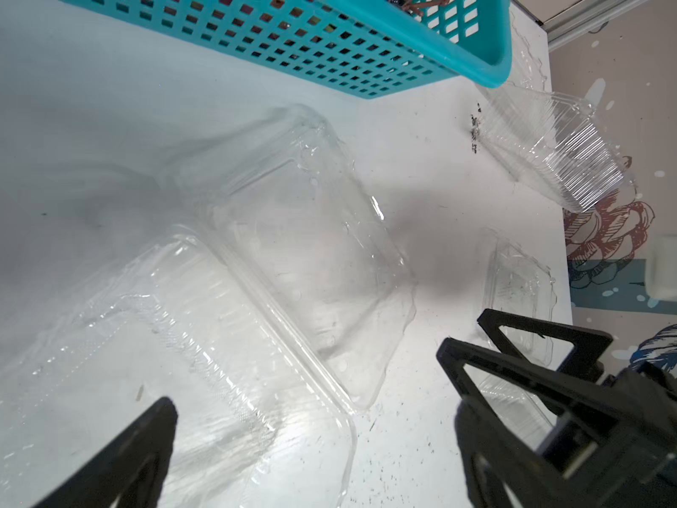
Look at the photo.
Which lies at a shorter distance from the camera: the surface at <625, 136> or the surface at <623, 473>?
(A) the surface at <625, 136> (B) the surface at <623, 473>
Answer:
B
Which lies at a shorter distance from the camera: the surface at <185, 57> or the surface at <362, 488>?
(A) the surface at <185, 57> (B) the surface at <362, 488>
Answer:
A
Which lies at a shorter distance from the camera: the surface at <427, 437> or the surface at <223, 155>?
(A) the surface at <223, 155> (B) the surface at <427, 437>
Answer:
A
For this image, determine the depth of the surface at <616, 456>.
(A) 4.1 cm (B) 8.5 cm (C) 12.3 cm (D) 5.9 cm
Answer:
C
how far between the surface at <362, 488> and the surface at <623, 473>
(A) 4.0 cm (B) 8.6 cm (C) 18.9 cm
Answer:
C
